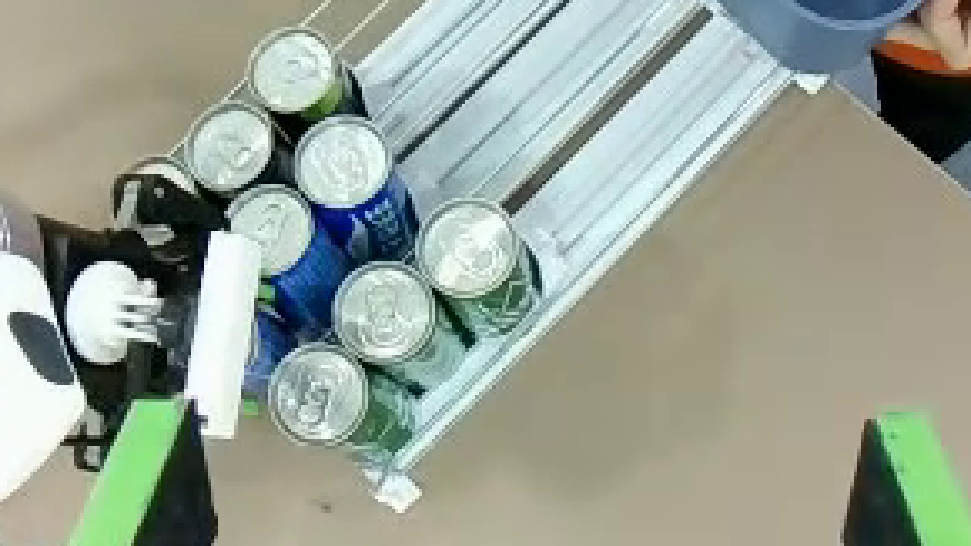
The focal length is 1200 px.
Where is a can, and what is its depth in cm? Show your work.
Position in the image: (353, 185)
Edges: (319, 213), (393, 175)
Size in pixels = √((393 − 319)² + (213 − 175)²) = 83 px
Actual size ≈ 4.3 cm
Distance from the camera = focal length × actual size / size in pixels = 1200 × 4.3 / 83 = 62.2 cm
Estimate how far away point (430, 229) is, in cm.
60.5
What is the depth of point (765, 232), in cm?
72.3
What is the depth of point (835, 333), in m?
0.696
